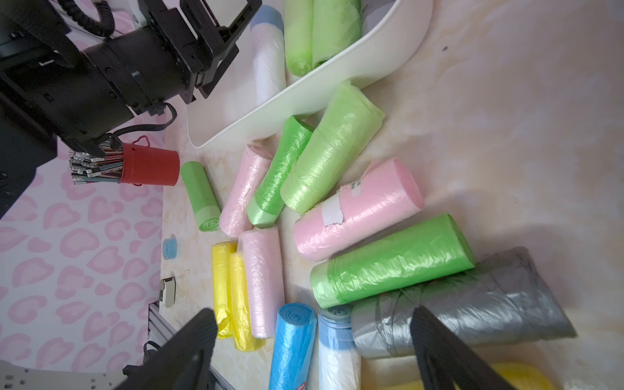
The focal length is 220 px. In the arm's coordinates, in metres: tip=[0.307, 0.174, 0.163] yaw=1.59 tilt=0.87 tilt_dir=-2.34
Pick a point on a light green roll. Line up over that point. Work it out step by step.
Light green roll: at (352, 119)
Where the gripper would land: (397, 274)
Gap right in the image ≈ -0.032 m
Gap up in the image ≈ 0.129 m
Image right, in the arm's axes = (cos(yaw), sin(yaw)) = (cos(1.59), sin(1.59)) = (-0.019, 1.000)
Image up, in the arm's axes = (-sin(yaw), cos(yaw)) = (-1.000, -0.019)
Move = gap right * image right + gap up * image up = -0.032 * (-0.019, 1.000) + 0.129 * (-1.000, -0.019) = (-0.128, -0.034) m
Goal = tip + move = (0.307, 0.174) + (-0.128, -0.034) = (0.179, 0.140) m
Distance to move = sqrt((-0.128)^2 + (-0.034)^2) = 0.132 m
Lined up before moving (within 0.02 m)? 0.132 >= 0.02, so no
